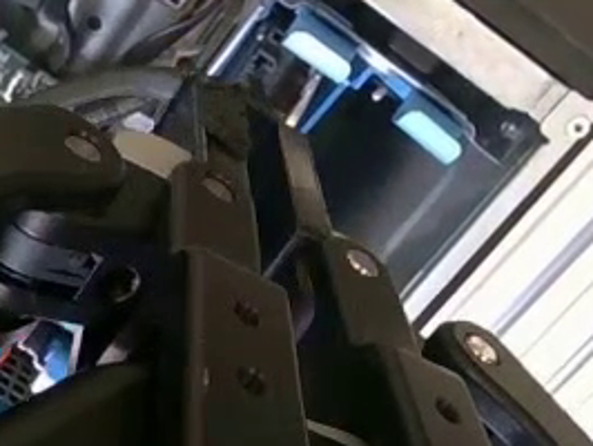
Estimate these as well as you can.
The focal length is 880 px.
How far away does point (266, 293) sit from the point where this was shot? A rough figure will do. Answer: 10 centimeters
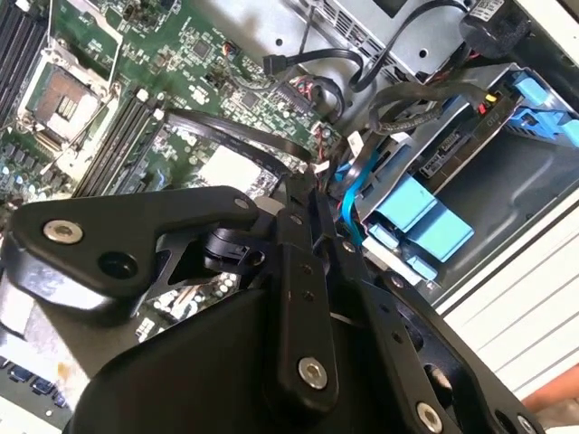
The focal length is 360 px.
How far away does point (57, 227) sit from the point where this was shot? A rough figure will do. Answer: 7 centimeters
